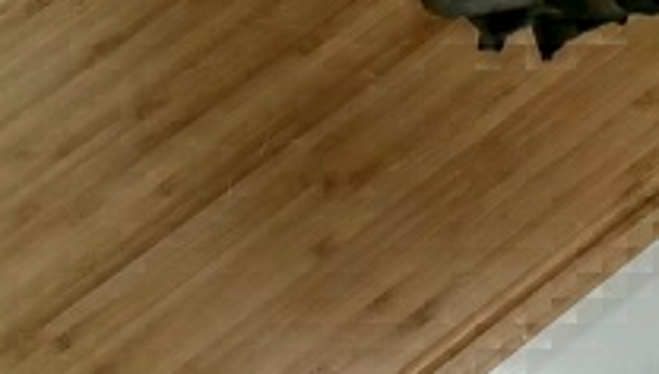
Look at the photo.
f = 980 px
the point at (179, 182) z-depth: 447 mm
3D dist the point at (106, 14) to the point at (64, 343): 155 mm
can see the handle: No
bamboo cutting board (x, y): (264, 239)
